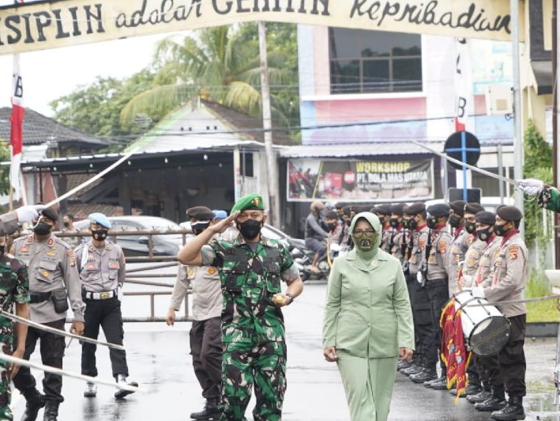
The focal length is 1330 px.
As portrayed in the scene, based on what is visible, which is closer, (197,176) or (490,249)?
(490,249)

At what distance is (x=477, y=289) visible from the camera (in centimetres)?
1297

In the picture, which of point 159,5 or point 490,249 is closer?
point 490,249

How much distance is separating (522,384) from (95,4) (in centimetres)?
1436

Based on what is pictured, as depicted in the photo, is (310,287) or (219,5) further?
(310,287)

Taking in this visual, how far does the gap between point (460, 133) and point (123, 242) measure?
1611cm

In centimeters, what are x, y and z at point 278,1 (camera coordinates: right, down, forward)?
(-3, -381, 2452)

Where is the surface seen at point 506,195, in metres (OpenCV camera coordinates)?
(6.41, -0.44, 37.51)

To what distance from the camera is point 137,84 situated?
69.0m

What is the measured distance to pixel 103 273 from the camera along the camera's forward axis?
49.2 feet

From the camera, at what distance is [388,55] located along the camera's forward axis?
49027 mm

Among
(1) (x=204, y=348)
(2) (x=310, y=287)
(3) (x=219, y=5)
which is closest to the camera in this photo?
(1) (x=204, y=348)

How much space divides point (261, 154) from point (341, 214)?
68.1ft

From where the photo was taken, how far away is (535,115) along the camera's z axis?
26.2 meters

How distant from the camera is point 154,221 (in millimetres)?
39729

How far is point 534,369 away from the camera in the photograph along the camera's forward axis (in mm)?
16670

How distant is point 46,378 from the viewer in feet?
41.8

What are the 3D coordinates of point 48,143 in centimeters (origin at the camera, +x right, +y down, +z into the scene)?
(-895, -258, 5212)

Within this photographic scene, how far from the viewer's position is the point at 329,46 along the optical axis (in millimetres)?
48874

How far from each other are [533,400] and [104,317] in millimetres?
4848

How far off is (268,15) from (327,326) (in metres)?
14.8

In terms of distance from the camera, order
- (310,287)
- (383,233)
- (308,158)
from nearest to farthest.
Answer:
(383,233) → (310,287) → (308,158)

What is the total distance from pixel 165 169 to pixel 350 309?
38.7 meters
